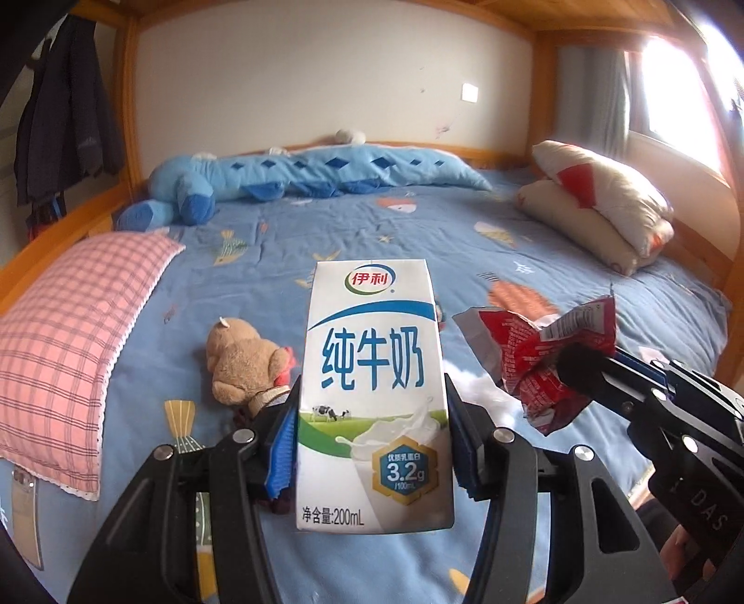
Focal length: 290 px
For the white milk carton at column 372, row 395, the width is 5 cm.
Measured from the camera, the blue fish-print bed at column 419, row 242 is 67 cm away.
The depth of the white milk carton at column 372, row 395 is 9 cm.
